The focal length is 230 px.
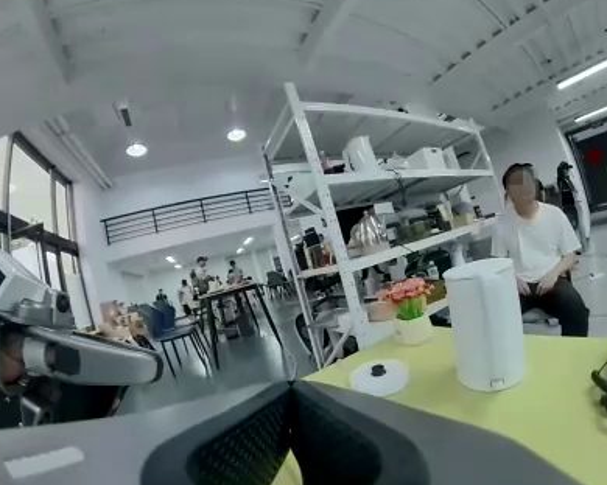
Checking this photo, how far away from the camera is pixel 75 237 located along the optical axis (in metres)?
4.59

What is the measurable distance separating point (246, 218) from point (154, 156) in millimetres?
3231

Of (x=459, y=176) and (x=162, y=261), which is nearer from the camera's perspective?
(x=459, y=176)

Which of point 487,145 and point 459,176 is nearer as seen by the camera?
point 459,176

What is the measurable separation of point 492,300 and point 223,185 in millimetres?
7370

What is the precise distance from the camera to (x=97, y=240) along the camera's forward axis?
532.0 cm

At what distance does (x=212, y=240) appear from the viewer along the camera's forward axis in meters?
6.59

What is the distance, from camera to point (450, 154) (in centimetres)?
238.0

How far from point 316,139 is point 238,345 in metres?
2.49

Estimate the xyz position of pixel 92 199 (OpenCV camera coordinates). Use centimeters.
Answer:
(-604.9, -138.3, 542.1)

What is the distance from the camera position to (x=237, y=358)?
89.69 inches

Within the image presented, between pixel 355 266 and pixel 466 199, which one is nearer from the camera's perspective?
pixel 355 266

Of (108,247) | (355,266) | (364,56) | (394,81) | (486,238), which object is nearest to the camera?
(355,266)

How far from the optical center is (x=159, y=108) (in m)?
4.32

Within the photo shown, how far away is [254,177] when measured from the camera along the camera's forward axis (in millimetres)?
7182

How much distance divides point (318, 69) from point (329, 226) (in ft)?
6.18

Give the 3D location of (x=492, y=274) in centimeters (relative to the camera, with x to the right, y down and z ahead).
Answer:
(29.5, 4.3, 31.2)

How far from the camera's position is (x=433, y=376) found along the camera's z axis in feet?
1.42

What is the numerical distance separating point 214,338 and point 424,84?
3.92 metres

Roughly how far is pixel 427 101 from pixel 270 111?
161.50 inches

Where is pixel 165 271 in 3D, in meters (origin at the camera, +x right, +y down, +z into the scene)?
(-3.977, 0.776, 6.175)

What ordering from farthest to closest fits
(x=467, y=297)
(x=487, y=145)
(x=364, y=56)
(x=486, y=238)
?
1. (x=487, y=145)
2. (x=364, y=56)
3. (x=486, y=238)
4. (x=467, y=297)

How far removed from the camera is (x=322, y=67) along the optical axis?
206.0cm
